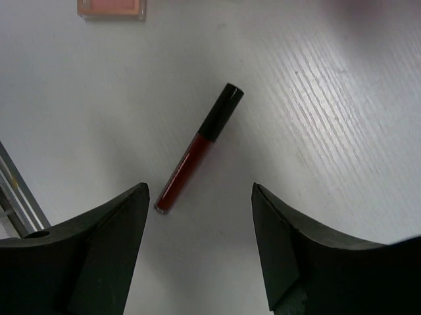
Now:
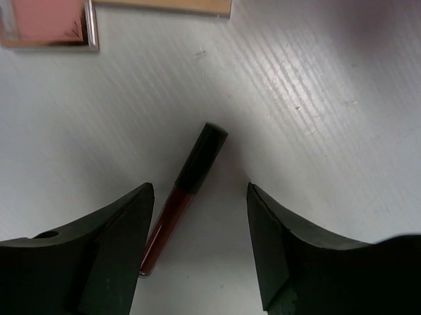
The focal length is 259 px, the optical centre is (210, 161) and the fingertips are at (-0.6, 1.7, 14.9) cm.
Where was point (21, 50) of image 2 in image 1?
[89, 17]
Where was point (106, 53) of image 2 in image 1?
[150, 24]
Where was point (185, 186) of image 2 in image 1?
[206, 134]
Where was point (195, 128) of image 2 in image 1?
[215, 92]
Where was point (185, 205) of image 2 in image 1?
[205, 150]
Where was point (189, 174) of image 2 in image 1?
[209, 123]
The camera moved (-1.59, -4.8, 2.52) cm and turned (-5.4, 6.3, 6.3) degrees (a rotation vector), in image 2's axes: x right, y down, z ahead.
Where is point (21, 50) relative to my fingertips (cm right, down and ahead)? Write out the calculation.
Match in image 1: (89, 17)
Lens distortion: small
Corrected for the turn = (89, 17) rotated by (5.4, -6.3, -6.3) degrees = (25, -10)
Parallax in y = -10 - 50 = -60 px
Pixels from centre = -10 - 161 = -171 px
Depth = (focal length * move down - pixels from centre * move ahead) / parallax = (259 * (-4.8) - (-171) * 2.52) / (-60) = (-1243.2 - (-430.92)) / (-60) = -812.28 / (-60) = 13.5 cm
Right of the camera: about -10.0 cm
Down from the camera: about -5.9 cm
From the fingertips = (right, down, depth) - fingertips = (-10.0, -5.9, 13.5) - (-0.6, 1.7, 14.9) = (-9.4, -7.6, -1.4) cm
Would the fingertips close on that exact spot? no
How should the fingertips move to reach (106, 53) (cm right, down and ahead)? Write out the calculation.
Match in image 1: (150, 24)
Lens distortion: small
Corrected for the turn = (150, 24) rotated by (5.4, -6.3, -6.3) degrees = (97, -5)
Parallax in y = -5 - 53 = -58 px
Pixels from centre = -5 - 161 = -166 px
Depth = (focal length * move down - pixels from centre * move ahead) / parallax = (259 * (-4.8) - (-166) * 2.52) / (-58) = (-1243.2 - (-418.32)) / (-58) = -824.88 / (-58) = 14.2 cm
Right of the camera = (x - centre x) * depth / focal length = (106 - 210) * 14.2 / 259 = -5.7 cm
Down from the camera = (y - centre y) * depth / focal length = (53 - 161) * 14.2 / 259 = -5.9 cm
From the fingertips = (right, down, depth) - fingertips = (-5.7, -5.9, 14.2) - (-0.6, 1.7, 14.9) = (-5.1, -7.6, -0.7) cm
Would the fingertips close on that exact spot? no
